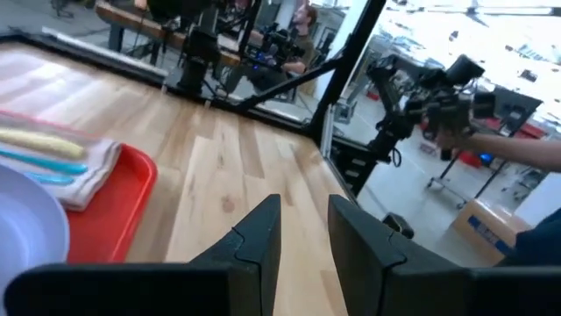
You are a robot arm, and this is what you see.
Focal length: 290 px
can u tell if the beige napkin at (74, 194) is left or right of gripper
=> Left, judging by the image.
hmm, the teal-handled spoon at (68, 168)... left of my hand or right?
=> Going by the photo, left.
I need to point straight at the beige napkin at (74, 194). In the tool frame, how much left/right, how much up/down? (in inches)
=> Shift 8.8 inches to the left and 3.0 inches down.
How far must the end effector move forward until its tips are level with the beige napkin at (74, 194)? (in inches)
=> Estimated 6.4 inches.
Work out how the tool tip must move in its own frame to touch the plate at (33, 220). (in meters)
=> In the end effector's own frame, reaching the plate at (33, 220) takes a move of 0.222 meters to the left, 0.075 meters down and 0.110 meters forward.
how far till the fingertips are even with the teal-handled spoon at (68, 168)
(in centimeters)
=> 20.8 centimeters.
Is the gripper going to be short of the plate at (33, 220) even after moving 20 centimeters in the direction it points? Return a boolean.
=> false
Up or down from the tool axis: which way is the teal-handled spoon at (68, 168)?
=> You'd move down.
